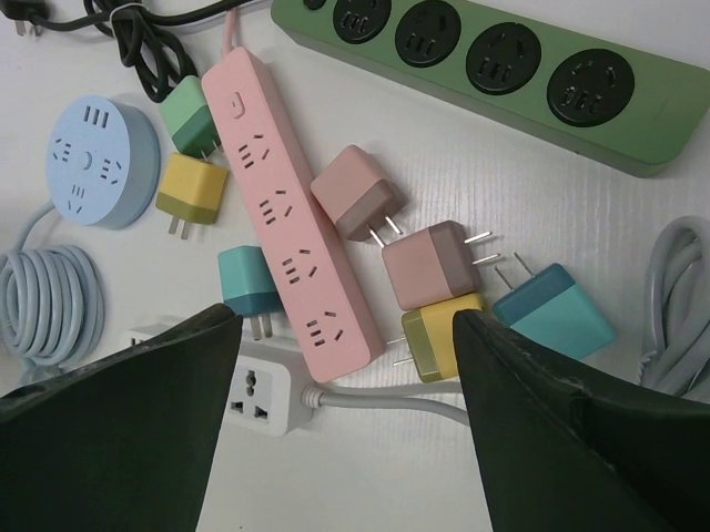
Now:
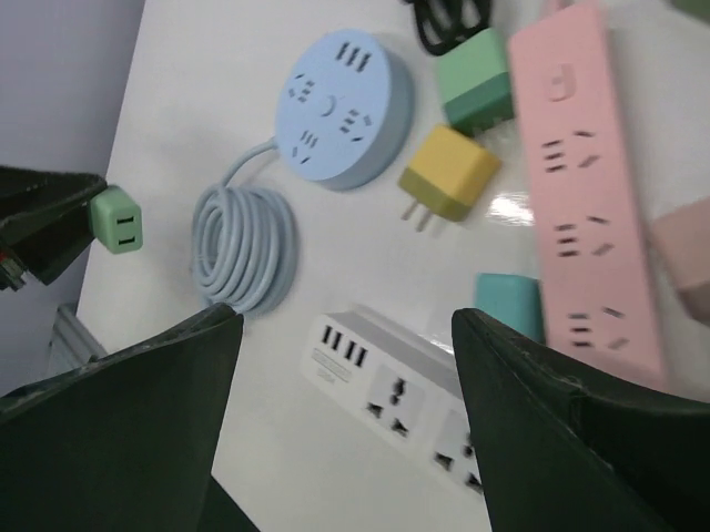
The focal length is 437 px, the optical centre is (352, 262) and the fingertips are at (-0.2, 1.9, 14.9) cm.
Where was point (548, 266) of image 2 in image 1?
[262, 234]
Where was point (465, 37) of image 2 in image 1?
[176, 83]
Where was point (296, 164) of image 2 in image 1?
[73, 215]
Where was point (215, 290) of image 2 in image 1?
[25, 348]
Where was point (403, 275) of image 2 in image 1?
[185, 279]
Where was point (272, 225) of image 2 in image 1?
[70, 274]
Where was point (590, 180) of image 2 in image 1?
[269, 166]
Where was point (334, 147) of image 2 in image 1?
[99, 193]
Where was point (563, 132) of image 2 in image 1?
[246, 138]
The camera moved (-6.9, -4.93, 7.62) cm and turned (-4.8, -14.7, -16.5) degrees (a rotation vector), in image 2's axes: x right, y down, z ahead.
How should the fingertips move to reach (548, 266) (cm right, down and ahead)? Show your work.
Same point in image 1: (262, 234)
Lens distortion: small
Corrected for the turn = (262, 234) rotated by (4.8, 14.7, 16.5) degrees = (390, 190)
Parallax in x = 390 - 548 = -158 px
Pixels from centre = 390 - 352 = 38 px
Depth = (focal length * move right - pixels from centre * move ahead) / parallax = (437 * (-6.9) - 38 * 7.62) / (-158) = (-3015.3 - 289.56) / (-158) = -3304.86 / (-158) = 20.9 cm
Right of the camera = (x - centre x) * depth / focal length = (548 - 352) * 20.9 / 437 = 9.4 cm
Down from the camera = (y - centre y) * depth / focal length = (266 - 262) * 20.9 / 437 = 0.2 cm
Offset = (right, down, depth) - fingertips = (9.4, 0.2, 20.9) - (-0.2, 1.9, 14.9) = (9.6, -1.7, 6.0) cm
Between the fingers? no
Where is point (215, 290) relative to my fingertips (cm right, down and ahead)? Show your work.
Same point in image 1: (25, 348)
Lens distortion: small
Corrected for the turn = (25, 348) rotated by (4.8, 14.7, 16.5) degrees = (170, 234)
Parallax in y = 234 - 290 = -56 px
Pixels from centre = 234 - 262 = -28 px
Depth = (focal length * move down - pixels from centre * move ahead) / parallax = (437 * (-4.93) - (-28) * 7.62) / (-56) = (-2154.41 - (-213.36)) / (-56) = -1941.05 / (-56) = 34.7 cm
Right of the camera = (x - centre x) * depth / focal length = (215 - 352) * 34.7 / 437 = -10.9 cm
Down from the camera = (y - centre y) * depth / focal length = (290 - 262) * 34.7 / 437 = 2.2 cm
Offset = (right, down, depth) - fingertips = (-10.9, 2.2, 34.7) - (-0.2, 1.9, 14.9) = (-10.7, 0.3, 19.8) cm
Between the fingers? no
